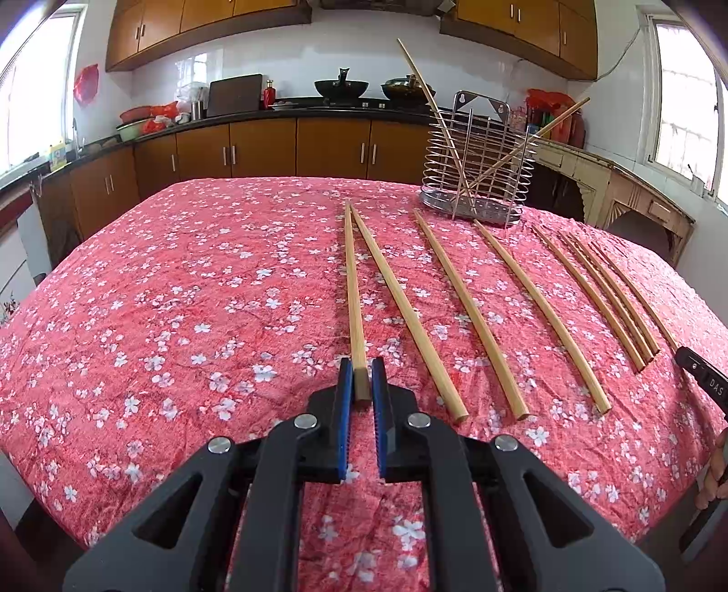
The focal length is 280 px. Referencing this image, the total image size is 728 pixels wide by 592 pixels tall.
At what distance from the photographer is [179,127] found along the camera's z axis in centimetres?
112.4

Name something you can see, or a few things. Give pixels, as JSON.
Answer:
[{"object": "rack", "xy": [476, 173]}]

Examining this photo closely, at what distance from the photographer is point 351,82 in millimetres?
1182

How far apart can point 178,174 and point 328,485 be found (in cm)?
179.8

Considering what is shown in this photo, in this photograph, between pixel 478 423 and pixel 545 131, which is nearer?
pixel 478 423

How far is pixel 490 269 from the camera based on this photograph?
8.95 inches

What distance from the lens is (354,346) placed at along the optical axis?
140 millimetres

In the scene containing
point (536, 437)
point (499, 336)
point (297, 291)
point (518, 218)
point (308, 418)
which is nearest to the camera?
point (308, 418)

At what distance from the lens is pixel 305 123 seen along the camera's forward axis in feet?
3.877

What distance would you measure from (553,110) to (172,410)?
2.218 metres

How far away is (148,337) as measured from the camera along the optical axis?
0.427 feet

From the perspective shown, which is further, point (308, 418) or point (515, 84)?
point (515, 84)

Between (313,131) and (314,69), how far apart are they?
70.9 centimetres

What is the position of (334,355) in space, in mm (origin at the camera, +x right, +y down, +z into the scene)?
(-15, 30, 139)

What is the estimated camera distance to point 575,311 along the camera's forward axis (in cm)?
18.9

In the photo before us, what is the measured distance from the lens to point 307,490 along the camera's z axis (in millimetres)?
83

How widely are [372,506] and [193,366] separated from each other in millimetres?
106

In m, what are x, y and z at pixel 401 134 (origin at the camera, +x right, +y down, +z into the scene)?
(0.191, -0.800, 1.222)
